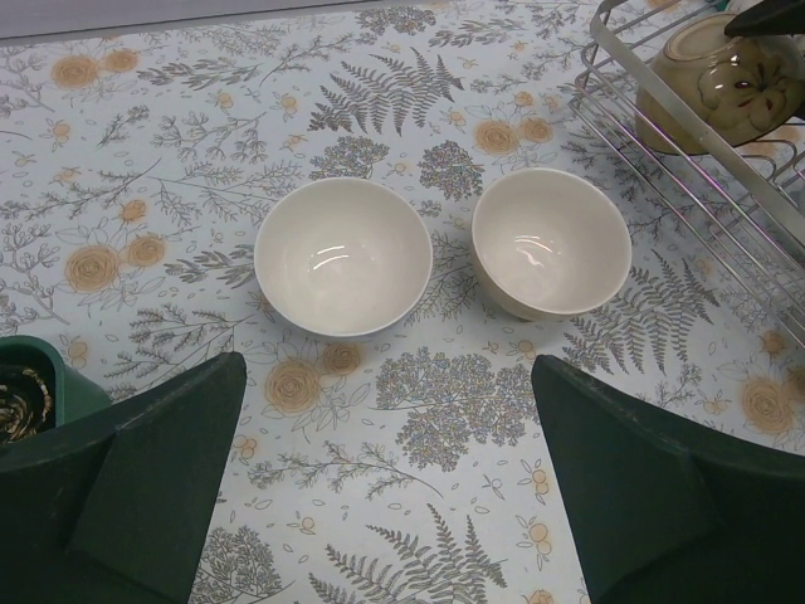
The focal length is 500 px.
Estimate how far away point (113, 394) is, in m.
0.34
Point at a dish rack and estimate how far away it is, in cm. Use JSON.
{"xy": [694, 200], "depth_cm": 44.0}
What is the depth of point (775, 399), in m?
0.38
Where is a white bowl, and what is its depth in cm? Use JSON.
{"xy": [342, 248], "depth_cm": 37.1}
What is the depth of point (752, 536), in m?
0.06
